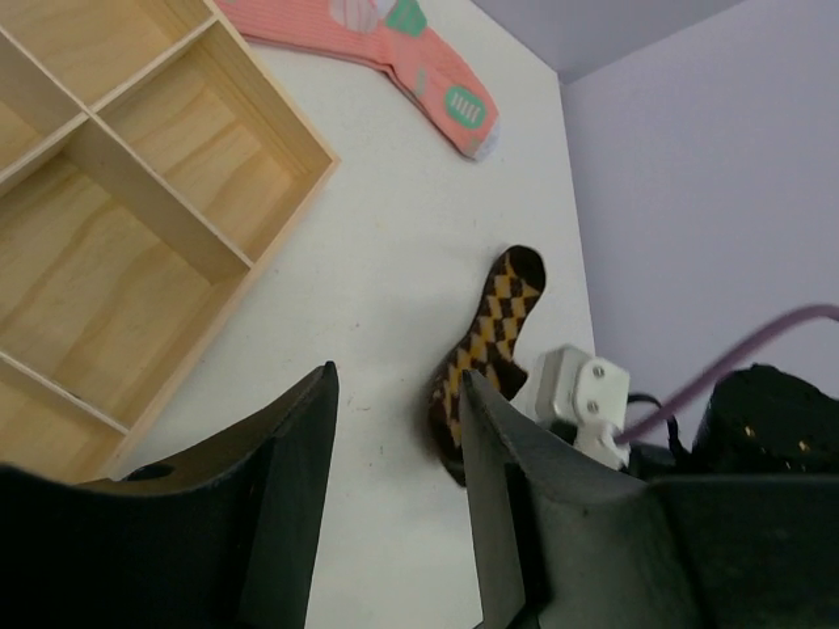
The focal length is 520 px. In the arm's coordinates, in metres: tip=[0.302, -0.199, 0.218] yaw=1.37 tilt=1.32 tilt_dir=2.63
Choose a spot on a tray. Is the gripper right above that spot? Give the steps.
Tray: at (185, 118)
Where the gripper would land: (158, 413)
Offset right in the picture ≈ 0.003 m
Offset up in the picture ≈ 0.190 m
Picture right, in the arm's axes = (cos(yaw), sin(yaw)) = (cos(1.37), sin(1.37)) = (0.199, 0.980)
Picture up, in the arm's axes = (-sin(yaw), cos(yaw)) = (-0.980, 0.199)
Move = offset right × picture right + offset up × picture up = 0.003 × (0.199, 0.980) + 0.190 × (-0.980, 0.199) = (-0.186, 0.041) m
Target = tip + move = (0.302, -0.199) + (-0.186, 0.041) = (0.116, -0.158) m
Length of the move = √((-0.186)² + 0.041²) = 0.190 m
Lined up (within 0.02 m)? 0.190 ≥ 0.02, so no
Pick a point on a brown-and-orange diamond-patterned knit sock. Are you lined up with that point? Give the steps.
Brown-and-orange diamond-patterned knit sock: at (514, 287)
Where the gripper would land: (158, 413)
Offset right in the picture ≈ 0.369 m
Offset up in the picture ≈ 0.174 m
Picture right, in the arm's axes = (cos(yaw), sin(yaw)) = (cos(1.37), sin(1.37)) = (0.199, 0.980)
Picture up, in the arm's axes = (-sin(yaw), cos(yaw)) = (-0.980, 0.199)
Move = offset right × picture right + offset up × picture up = 0.369 × (0.199, 0.980) + 0.174 × (-0.980, 0.199) = (-0.097, 0.396) m
Target = tip + move = (0.302, -0.199) + (-0.097, 0.396) = (0.205, 0.197) m
Length of the move = √((-0.097)² + 0.396²) = 0.408 m
Lined up (within 0.02 m)? 0.408 ≥ 0.02, so no
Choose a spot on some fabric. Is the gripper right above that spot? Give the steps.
Fabric: at (386, 36)
Where the gripper would land: (158, 413)
Offset right in the picture ≈ 0.157 m
Offset up in the picture ≈ 0.364 m
Picture right, in the arm's axes = (cos(yaw), sin(yaw)) = (cos(1.37), sin(1.37)) = (0.199, 0.980)
Picture up, in the arm's axes = (-sin(yaw), cos(yaw)) = (-0.980, 0.199)
Move = offset right × picture right + offset up × picture up = 0.157 × (0.199, 0.980) + 0.364 × (-0.980, 0.199) = (-0.325, 0.226) m
Target = tip + move = (0.302, -0.199) + (-0.325, 0.226) = (-0.023, 0.027) m
Length of the move = √((-0.325)² + 0.226²) = 0.396 m
Lined up (within 0.02 m)? 0.396 ≥ 0.02, so no
